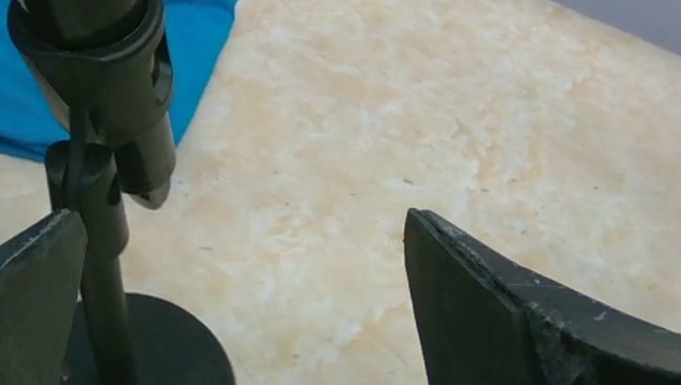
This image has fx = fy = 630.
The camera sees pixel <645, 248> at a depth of 46.6 cm.
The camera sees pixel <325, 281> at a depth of 38.2 cm.
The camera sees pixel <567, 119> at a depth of 55.9 cm.
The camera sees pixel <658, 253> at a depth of 46.6 cm.
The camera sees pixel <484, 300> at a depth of 10.7 cm.
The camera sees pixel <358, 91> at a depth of 52.6 cm.
